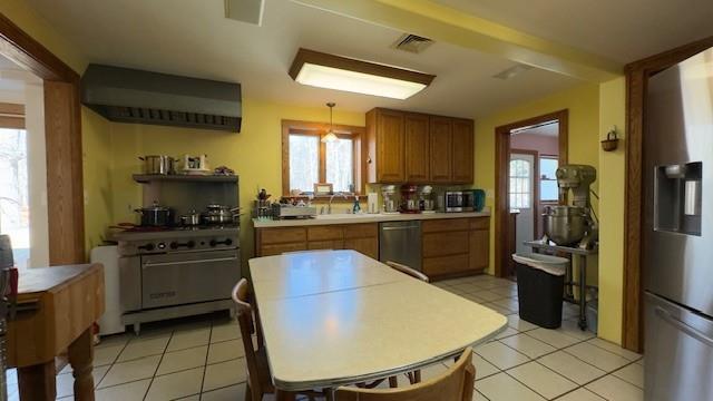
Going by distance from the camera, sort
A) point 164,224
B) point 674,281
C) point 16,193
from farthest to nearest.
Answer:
1. point 16,193
2. point 164,224
3. point 674,281

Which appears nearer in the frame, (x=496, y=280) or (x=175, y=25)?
(x=175, y=25)

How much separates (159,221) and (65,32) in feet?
5.12

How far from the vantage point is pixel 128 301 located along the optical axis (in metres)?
2.46

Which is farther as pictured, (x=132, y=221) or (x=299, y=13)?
(x=132, y=221)

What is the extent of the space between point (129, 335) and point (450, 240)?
356 centimetres

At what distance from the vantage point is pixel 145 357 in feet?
7.18

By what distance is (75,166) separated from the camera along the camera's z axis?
2.22 metres

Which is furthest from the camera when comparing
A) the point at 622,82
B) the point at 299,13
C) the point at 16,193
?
the point at 16,193

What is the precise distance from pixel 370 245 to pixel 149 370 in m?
2.25

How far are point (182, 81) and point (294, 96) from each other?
3.61 ft

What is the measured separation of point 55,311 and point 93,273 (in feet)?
1.18

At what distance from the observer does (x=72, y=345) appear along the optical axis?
1.38m

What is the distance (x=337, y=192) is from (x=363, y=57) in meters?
1.93

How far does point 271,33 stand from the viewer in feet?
6.81

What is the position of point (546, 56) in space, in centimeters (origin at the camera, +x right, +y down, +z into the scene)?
(126, -96, 199)

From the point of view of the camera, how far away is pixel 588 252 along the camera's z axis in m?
2.53

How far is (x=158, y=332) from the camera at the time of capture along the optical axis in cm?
258

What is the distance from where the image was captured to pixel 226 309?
2.77 metres

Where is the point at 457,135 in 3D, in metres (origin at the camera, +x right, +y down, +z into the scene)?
(1.46, -0.94, 4.35)

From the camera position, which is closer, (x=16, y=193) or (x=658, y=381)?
(x=658, y=381)

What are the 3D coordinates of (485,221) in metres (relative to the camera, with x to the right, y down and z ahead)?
(1.83, 0.29, 4.29)

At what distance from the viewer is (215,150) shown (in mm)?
3359
